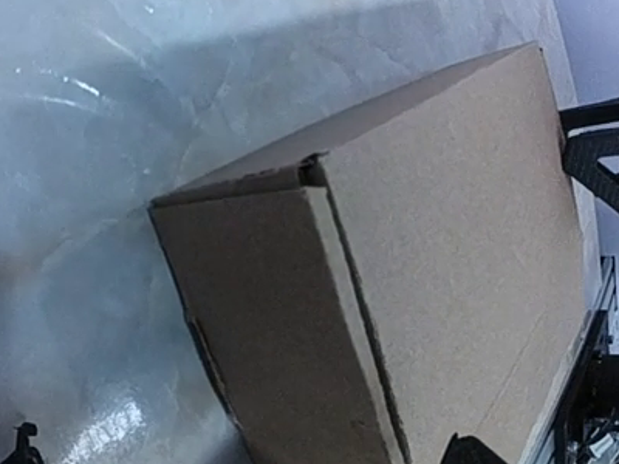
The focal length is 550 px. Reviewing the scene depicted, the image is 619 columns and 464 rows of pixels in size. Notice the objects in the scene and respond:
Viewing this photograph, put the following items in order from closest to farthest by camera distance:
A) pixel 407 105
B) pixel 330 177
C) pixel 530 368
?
pixel 330 177
pixel 407 105
pixel 530 368

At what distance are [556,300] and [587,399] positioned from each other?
0.29 m

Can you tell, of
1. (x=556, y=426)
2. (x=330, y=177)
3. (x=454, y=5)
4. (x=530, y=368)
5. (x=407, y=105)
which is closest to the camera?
(x=330, y=177)

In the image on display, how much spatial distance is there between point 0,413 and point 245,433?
6.7cm

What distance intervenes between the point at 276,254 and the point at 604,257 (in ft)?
2.12

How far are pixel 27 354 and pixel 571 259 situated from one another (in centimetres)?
22.1

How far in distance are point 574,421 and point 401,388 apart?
384mm

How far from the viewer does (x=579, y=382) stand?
0.43 m

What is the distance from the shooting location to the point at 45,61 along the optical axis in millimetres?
106

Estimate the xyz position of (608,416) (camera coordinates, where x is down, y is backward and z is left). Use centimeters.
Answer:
(16.9, -43.2, -27.7)

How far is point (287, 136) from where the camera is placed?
158 mm

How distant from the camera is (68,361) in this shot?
0.11 metres

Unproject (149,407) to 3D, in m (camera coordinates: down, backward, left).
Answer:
(0.043, -0.124, 0.038)

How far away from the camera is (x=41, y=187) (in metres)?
0.10

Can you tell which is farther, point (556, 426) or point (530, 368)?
point (556, 426)

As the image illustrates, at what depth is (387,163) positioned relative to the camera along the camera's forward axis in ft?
0.36

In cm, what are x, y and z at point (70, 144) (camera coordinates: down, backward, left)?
(-1.9, -11.1, 5.2)

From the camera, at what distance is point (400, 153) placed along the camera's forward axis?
115 mm

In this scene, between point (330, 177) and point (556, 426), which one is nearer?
point (330, 177)

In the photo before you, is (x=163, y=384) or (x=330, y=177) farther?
(x=163, y=384)

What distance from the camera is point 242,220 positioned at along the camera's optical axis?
107 mm

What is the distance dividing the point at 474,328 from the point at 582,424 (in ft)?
1.22

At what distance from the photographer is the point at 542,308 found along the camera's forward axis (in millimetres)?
189
